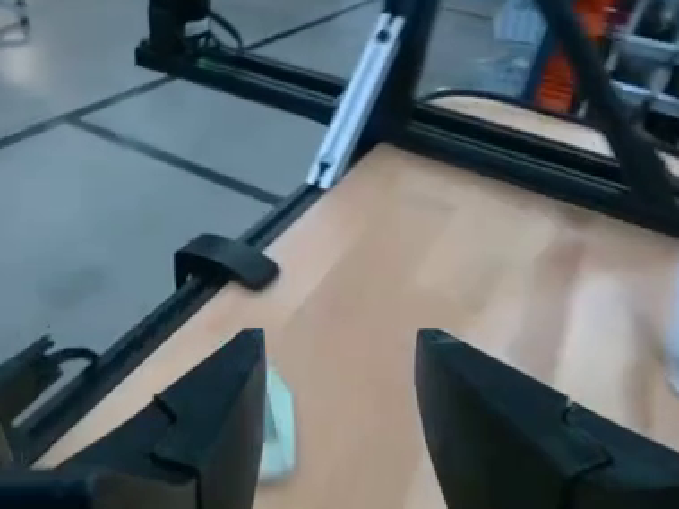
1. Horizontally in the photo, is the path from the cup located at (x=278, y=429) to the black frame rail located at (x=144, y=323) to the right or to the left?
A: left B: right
A
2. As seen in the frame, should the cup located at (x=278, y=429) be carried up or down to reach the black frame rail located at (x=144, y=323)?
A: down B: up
B
